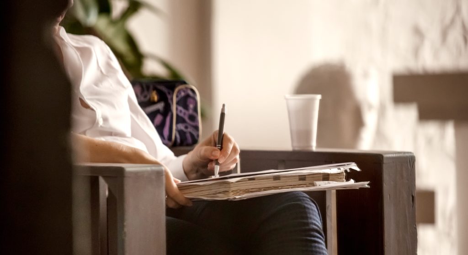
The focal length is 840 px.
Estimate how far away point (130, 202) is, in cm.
112.6
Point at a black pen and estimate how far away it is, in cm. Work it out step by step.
Pixel: (220, 138)
Edge pixels: (215, 176), (223, 103)
Size in pixels = √((223 − 215)² + (176 − 103)²) = 73 px
Actual size ≈ 12.5 cm
Distance from the camera = focal length × actual size ÷ size in pixels = 840 × 12.5 ÷ 73 = 143.8 cm
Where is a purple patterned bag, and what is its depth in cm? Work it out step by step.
Pixel: (171, 110)
Edge pixels: (143, 80), (197, 142)
Size in pixels = √((197 − 143)² + (142 − 80)²) = 82 px
Actual size ≈ 17.4 cm
Distance from the camera = focal length × actual size ÷ size in pixels = 840 × 17.4 ÷ 82 = 178.2 cm
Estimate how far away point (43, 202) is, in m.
0.684
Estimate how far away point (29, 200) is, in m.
0.683
